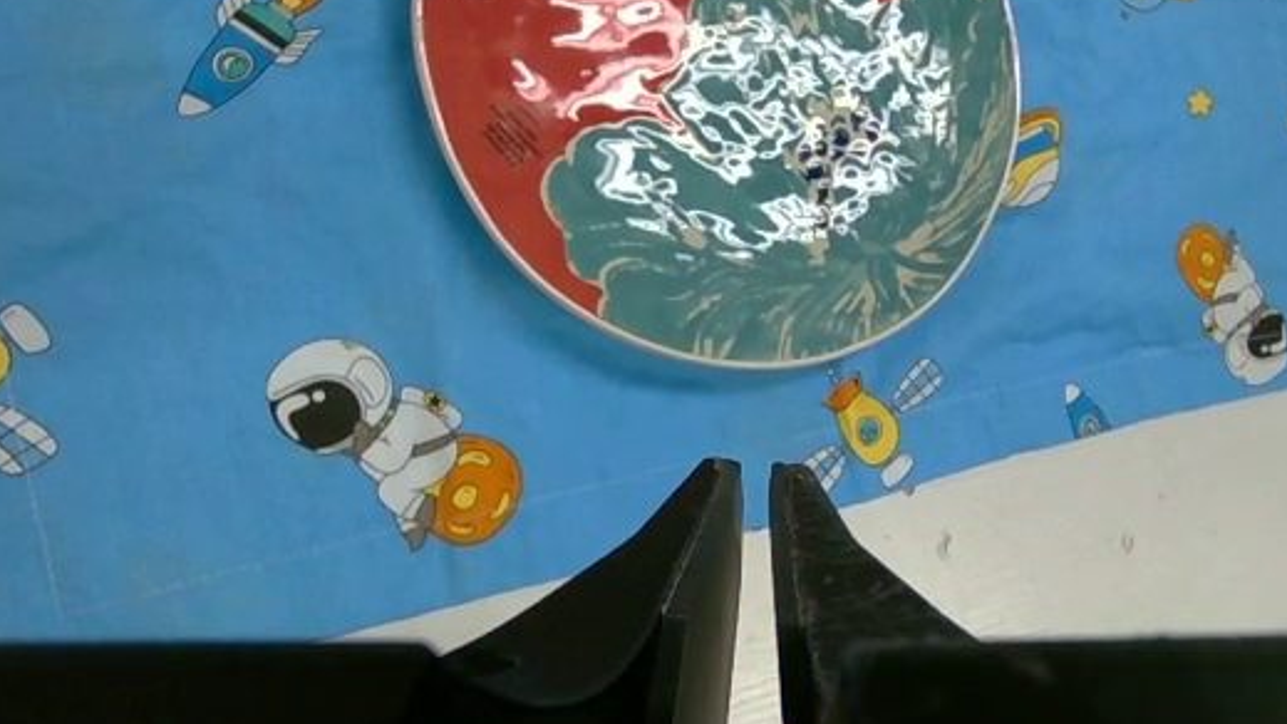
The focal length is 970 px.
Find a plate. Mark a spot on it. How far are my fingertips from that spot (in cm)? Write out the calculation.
Where the fingertips would meet: pixel (749, 479), depth ~ 14.9 cm
Plate: pixel (717, 48), depth ~ 34.1 cm
Forward = object depth - fingertip depth = 34.1 - 14.9 = 19.2 cm
Right of the fingertips ~ -1.9 cm
Down from the fingertips ~ -13.1 cm
Straight-line distance = sqrt(forward**2 + right**2 + down**2) = sqrt(19.2**2 + (-1.9)**2 + (-13.1)**2) = 23.3 cm
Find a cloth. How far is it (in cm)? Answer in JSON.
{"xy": [189, 484], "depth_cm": 29.0}
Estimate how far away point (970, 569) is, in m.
0.39
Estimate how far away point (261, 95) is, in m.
0.30
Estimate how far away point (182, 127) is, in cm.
29.0
